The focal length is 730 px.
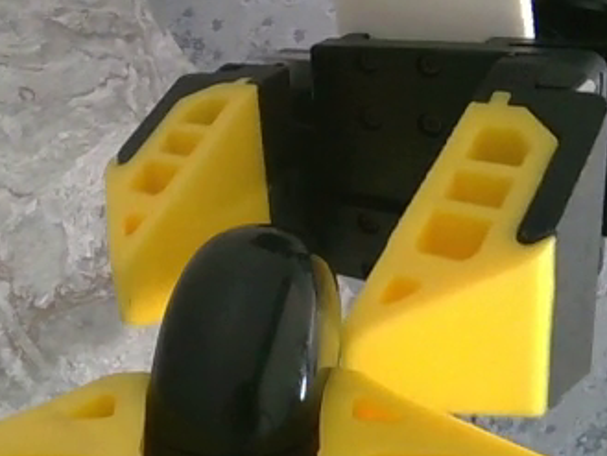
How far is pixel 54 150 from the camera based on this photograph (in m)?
0.453

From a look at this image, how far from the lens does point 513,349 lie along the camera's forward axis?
0.120 metres

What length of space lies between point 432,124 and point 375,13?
0.032m

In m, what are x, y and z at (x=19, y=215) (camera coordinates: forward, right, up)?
(0.402, -0.163, 0.007)

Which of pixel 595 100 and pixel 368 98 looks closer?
pixel 595 100

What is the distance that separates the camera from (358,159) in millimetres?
187

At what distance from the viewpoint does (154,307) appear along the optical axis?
0.145 m

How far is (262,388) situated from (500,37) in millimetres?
122

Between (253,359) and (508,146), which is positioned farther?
(508,146)

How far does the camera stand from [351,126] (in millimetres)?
183

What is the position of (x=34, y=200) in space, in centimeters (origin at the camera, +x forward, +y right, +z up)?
(41.7, -16.0, 1.6)

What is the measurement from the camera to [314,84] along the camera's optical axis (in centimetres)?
18.4

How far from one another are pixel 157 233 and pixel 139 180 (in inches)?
0.67

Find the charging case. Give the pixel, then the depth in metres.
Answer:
[244, 311], 0.084 metres

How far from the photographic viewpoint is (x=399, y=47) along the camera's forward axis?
0.171m

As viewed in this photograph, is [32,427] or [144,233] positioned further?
[144,233]

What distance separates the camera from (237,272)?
87mm
